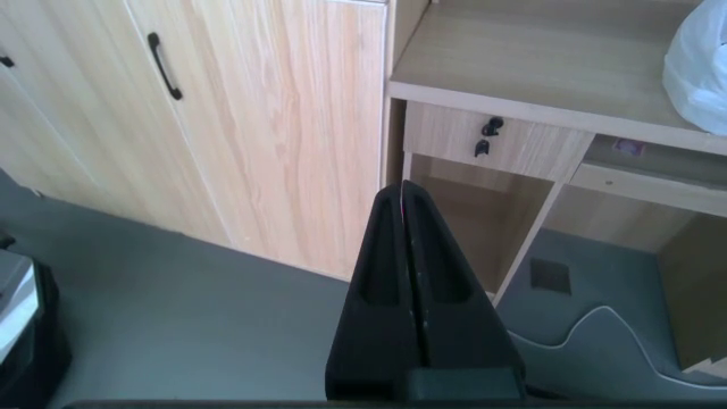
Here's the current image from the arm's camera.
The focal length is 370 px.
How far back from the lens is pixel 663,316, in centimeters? 114.8 cm
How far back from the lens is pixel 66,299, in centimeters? 112.6 cm
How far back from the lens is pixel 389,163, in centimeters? 77.3 cm
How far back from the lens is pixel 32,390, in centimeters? 88.7 cm
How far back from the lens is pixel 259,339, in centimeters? 105.5 cm
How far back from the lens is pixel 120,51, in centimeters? 73.3 cm
